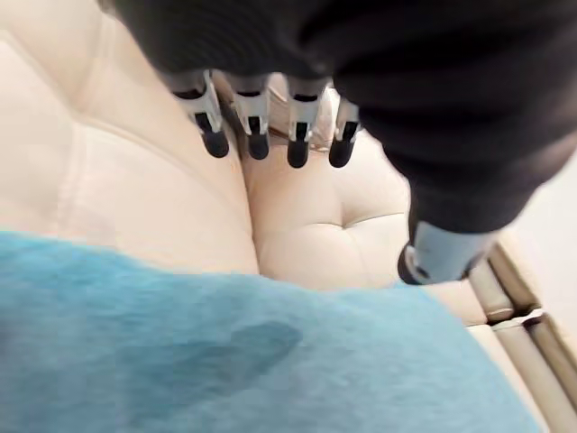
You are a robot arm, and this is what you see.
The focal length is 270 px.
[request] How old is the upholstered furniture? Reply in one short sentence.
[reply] The photo can't tell me its age.
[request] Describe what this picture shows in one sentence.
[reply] A black robotic hand with light-coloured, dark-tipped fingers reaches over a soft blue cloth-like item in front of cream tufted upholstery.
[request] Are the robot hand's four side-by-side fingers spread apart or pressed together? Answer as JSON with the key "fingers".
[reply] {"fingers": "spread apart"}
[request] between point (x=424, y=228) and point (x=402, y=306) which is further from camera
[reply] Point (x=402, y=306).
[request] If I'm looking through this camera, how far away is the cushion at (x=226, y=353)? I need it in centimeters.
[reply] About 9.9 centimetres.
[request] From the camera, how far is point (x=322, y=381)? I need it in centimeters.
[reply] About 10.0 centimetres.
